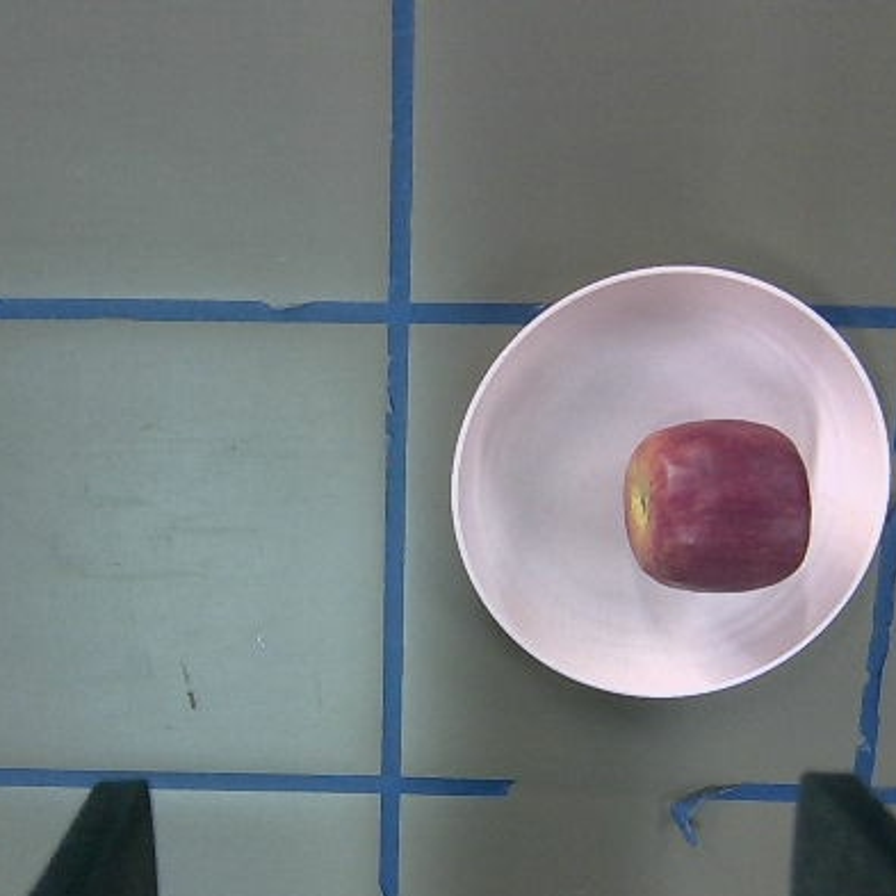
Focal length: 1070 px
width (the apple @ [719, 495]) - 8 centimeters.
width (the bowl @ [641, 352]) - 19 centimeters.
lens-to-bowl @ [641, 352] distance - 49 centimeters.
